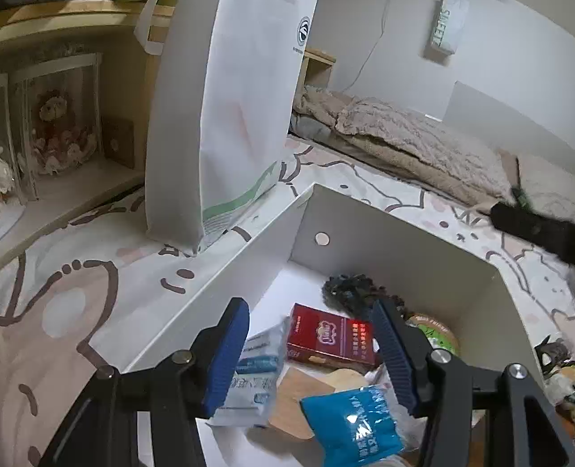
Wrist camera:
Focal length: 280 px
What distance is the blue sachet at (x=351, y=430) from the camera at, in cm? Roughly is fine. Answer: About 15 centimeters
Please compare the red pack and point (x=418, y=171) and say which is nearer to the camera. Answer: The red pack
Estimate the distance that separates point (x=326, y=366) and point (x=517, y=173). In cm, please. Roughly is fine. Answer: About 115 centimeters
